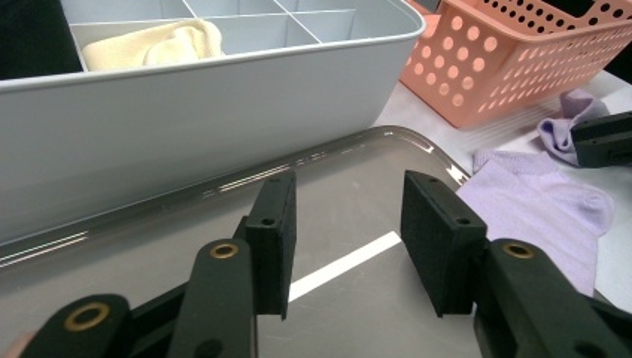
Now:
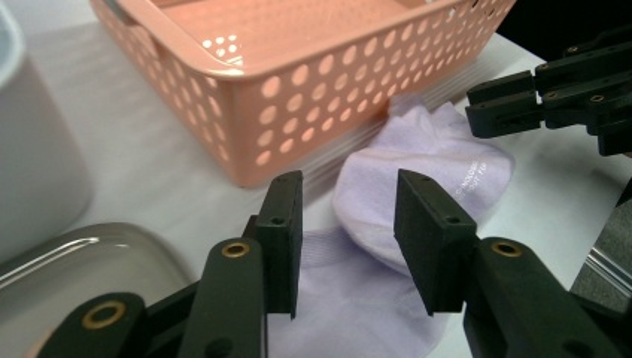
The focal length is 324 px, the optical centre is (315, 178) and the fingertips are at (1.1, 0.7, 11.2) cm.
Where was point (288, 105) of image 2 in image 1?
[517, 71]
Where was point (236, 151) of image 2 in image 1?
[471, 98]
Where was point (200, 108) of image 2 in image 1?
[453, 68]
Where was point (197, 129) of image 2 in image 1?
[430, 87]
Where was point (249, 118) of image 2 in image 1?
[498, 74]
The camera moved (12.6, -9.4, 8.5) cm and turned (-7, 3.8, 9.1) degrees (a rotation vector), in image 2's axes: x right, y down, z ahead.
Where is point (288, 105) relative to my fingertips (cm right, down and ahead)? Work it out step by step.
Same point in image 1: (517, 71)
Lens distortion: small
Corrected for the turn = (517, 71) rotated by (7, -3.8, -9.1) degrees = (476, 0)
Parallax in x = 476 - 288 = 188 px
Pixels from centre = 476 - 315 = 161 px
Depth = (focal length * move right - pixels from centre * move ahead) / parallax = (324 * 12.6 - 161 * 8.5) / 188 = (4082.4 - 1368.5) / 188 = 2713.9 / 188 = 14.4 cm
Right of the camera = (x - centre x) * depth / focal length = (288 - 315) * 14.4 / 324 = -1.2 cm
Down from the camera = (y - centre y) * depth / focal length = (105 - 178) * 14.4 / 324 = -3.2 cm
From the fingertips = (right, down, depth) - fingertips = (-1.2, -3.2, 14.4) - (1.1, 0.7, 11.2) = (-2.3, -3.9, 3.2) cm
Would the fingertips close on that exact spot? no
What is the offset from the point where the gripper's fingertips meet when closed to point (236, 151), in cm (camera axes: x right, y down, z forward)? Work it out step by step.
Same point in image 1: (471, 98)
Lens distortion: small
Corrected for the turn = (471, 98) rotated by (7, -3.8, -9.1) degrees = (434, 35)
Parallax in x = 434 - 236 = 198 px
Pixels from centre = 434 - 315 = 119 px
Depth = (focal length * move right - pixels from centre * move ahead) / parallax = (324 * 12.6 - 119 * 8.5) / 198 = (4082.4 - 1011.5) / 198 = 3070.9 / 198 = 15.5 cm
Right of the camera = (x - centre x) * depth / focal length = (236 - 315) * 15.5 / 324 = -3.8 cm
Down from the camera = (y - centre y) * depth / focal length = (151 - 178) * 15.5 / 324 = -1.3 cm
From the fingertips = (right, down, depth) - fingertips = (-3.8, -1.3, 15.5) - (1.1, 0.7, 11.2) = (-4.9, -2.0, 4.3) cm
Would the fingertips close on that exact spot? no
